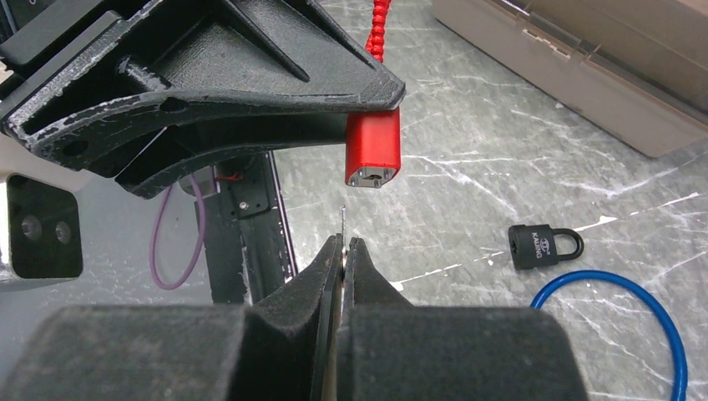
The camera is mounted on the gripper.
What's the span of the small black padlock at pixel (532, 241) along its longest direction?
about 9.2cm
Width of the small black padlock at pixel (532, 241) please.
about 5.0cm
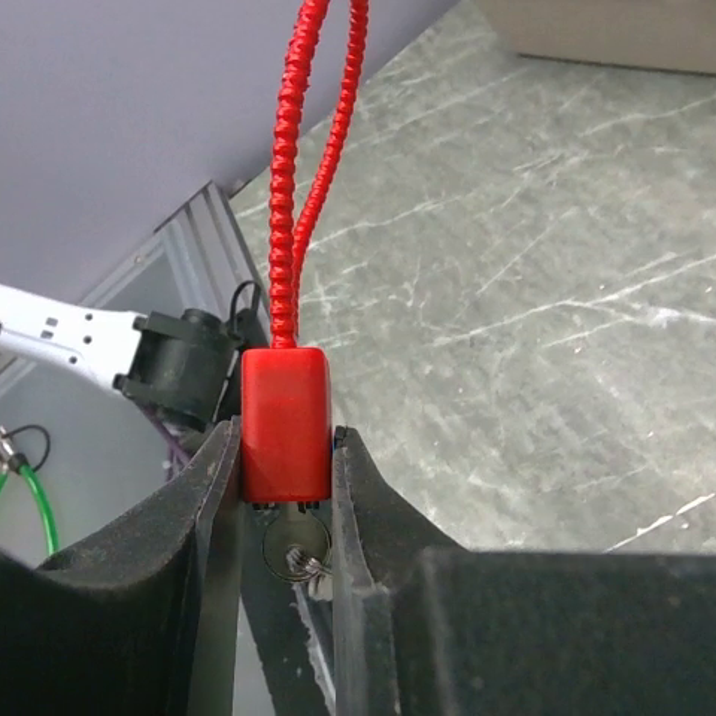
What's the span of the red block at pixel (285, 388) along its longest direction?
about 3.0cm
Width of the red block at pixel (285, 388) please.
about 1.7cm
